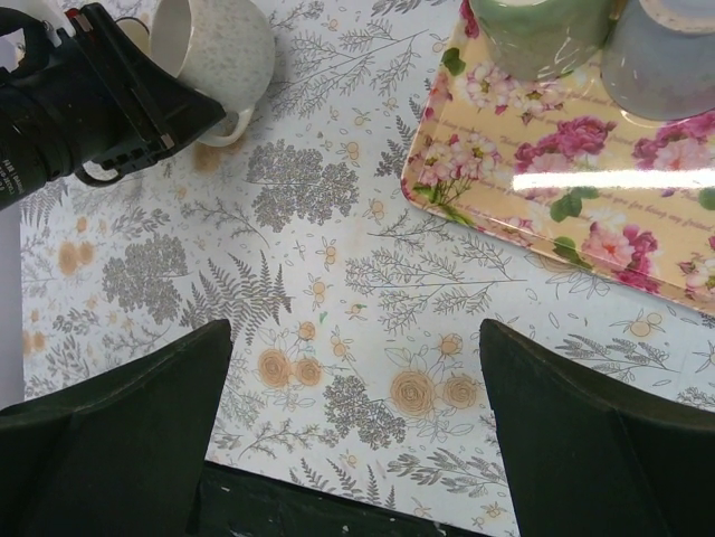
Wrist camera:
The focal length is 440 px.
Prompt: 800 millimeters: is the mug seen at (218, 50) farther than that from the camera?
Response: Nope.

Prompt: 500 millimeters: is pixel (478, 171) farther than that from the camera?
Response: Nope.

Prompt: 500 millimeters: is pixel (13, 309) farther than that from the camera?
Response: Yep.

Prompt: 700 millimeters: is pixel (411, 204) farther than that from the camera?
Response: Nope.

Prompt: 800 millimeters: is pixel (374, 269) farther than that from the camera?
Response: Nope.

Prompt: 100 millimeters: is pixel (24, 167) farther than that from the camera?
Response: Yep.

